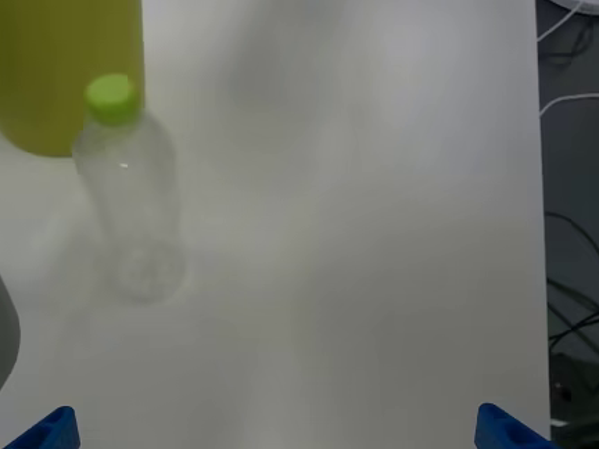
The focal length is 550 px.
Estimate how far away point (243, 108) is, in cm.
60.6
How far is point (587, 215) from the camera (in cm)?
154.6
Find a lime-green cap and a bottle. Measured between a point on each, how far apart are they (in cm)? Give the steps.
Lime-green cap: pixel (115, 99), depth ≈ 30.7 cm
Bottle: pixel (129, 169), depth ≈ 33.3 cm
Difference in the image plane ≈ 3.5 cm
Depth difference = 33.3 - 30.7 = 2.6 cm
Total distance = sqrt(difference in the image plane^2 + depth difference^2) = sqrt(3.5^2 + 2.6^2) = 4.4 cm
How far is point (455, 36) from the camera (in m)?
0.717
